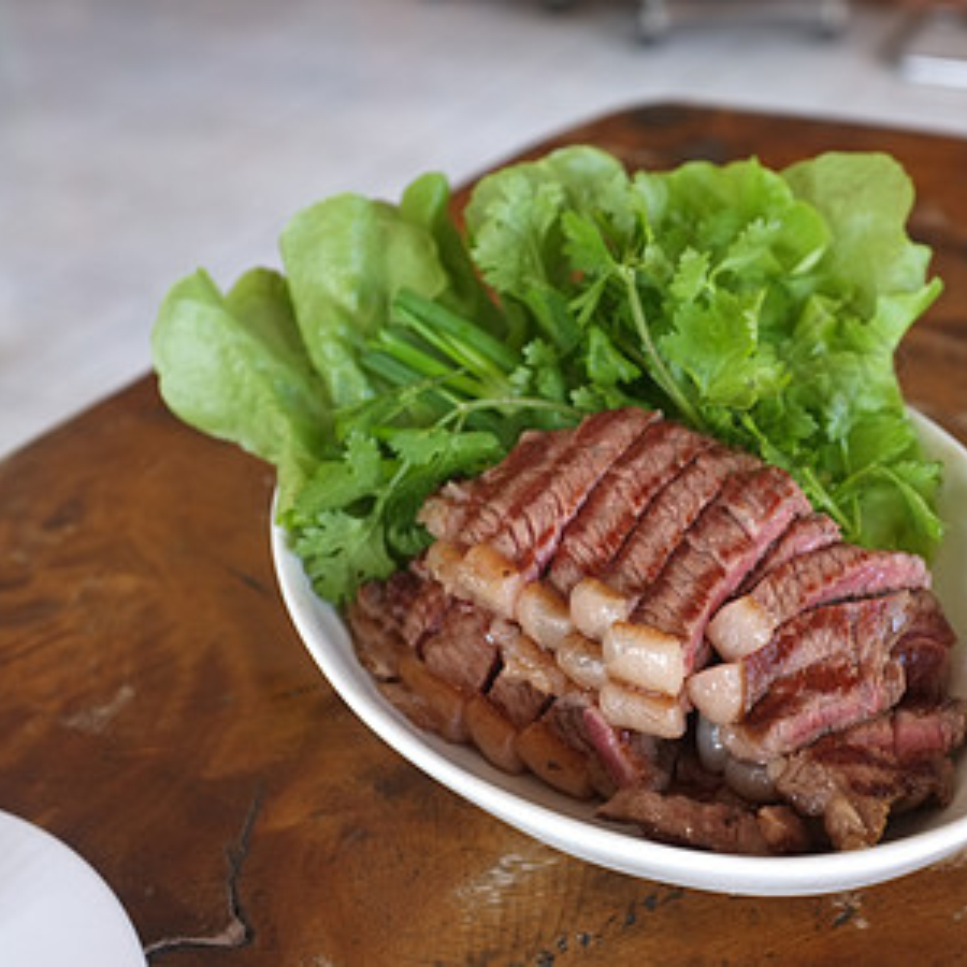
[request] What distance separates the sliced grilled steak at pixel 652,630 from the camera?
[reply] It's 506 millimeters away.
